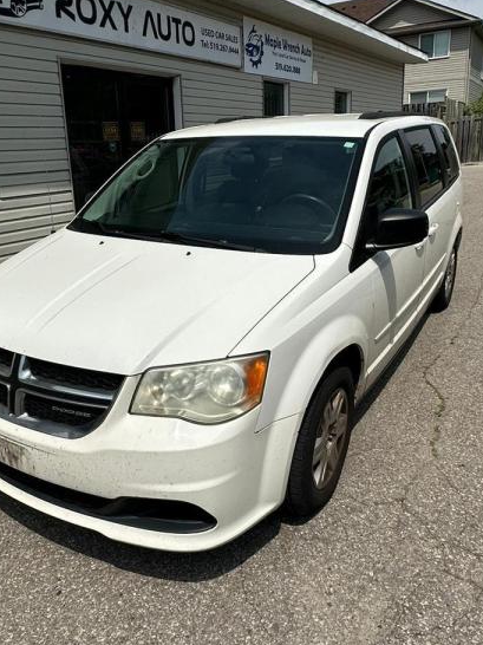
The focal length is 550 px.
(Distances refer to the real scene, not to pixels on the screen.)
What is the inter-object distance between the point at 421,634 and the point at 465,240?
7.41 m

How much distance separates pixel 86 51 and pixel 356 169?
4.35 metres

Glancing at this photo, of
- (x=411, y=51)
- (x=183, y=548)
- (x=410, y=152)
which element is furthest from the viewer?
(x=411, y=51)

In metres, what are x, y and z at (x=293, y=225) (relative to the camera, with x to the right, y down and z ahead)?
(0.26, -0.51, 2.80)

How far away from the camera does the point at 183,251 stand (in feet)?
8.92

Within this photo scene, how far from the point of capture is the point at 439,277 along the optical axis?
186 inches

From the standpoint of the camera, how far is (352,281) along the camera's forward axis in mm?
2640

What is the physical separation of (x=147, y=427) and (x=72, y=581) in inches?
32.6

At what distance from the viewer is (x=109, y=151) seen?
6697 mm

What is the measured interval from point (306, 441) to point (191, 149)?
2084mm

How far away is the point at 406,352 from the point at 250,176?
210 centimetres

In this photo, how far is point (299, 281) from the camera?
233 cm

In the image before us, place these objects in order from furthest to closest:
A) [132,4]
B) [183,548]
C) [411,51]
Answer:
1. [411,51]
2. [132,4]
3. [183,548]

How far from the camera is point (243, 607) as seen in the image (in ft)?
7.16

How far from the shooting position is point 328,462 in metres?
2.66

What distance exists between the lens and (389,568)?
238 centimetres

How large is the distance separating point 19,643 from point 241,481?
101cm

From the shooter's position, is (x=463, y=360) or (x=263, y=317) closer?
(x=263, y=317)

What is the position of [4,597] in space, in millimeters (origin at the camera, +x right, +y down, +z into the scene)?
(-958, 1098, 2213)

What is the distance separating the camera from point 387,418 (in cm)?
350

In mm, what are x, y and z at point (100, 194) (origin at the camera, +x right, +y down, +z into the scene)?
(-948, -867, 3578)

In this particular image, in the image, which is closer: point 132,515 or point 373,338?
point 132,515

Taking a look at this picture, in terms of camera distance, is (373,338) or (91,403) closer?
(91,403)
